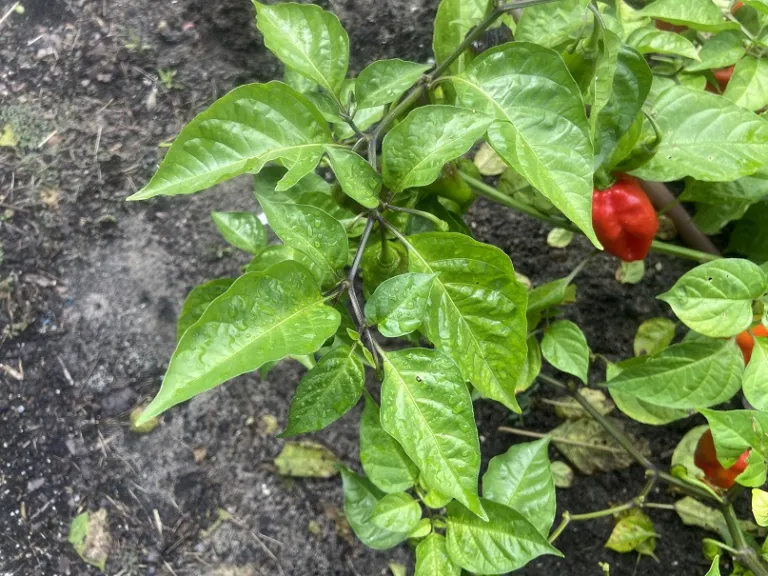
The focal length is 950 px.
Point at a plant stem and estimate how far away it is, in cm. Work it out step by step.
Position in the image: (569, 226)
Endpoints: (459, 174), (717, 258)
Size in the image = sqrt((717 - 459)^2 + (258 - 174)^2) = 271 px
Real size ≈ 15.0 cm
Distance from the camera = focal length * real size / size in the image = 950 * 15.0 / 271 = 52.6 cm
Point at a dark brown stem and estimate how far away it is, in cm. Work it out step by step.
Position in the image: (678, 217)
Endpoints: (643, 180), (716, 255)
Size in the image = sqrt((716 - 643)^2 + (255 - 180)^2) = 105 px
Real size ≈ 6.7 cm
Distance from the camera = focal length * real size / size in the image = 950 * 6.7 / 105 = 60.6 cm
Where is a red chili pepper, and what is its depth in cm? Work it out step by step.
Position in the image: (624, 219)
Endpoints: (616, 180), (634, 259)
Size in the image = sqrt((634 - 616)^2 + (259 - 180)^2) = 81 px
Real size ≈ 4.4 cm
Distance from the camera = focal length * real size / size in the image = 950 * 4.4 / 81 = 51.6 cm
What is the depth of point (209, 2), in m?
0.663
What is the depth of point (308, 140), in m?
0.410
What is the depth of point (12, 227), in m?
0.645
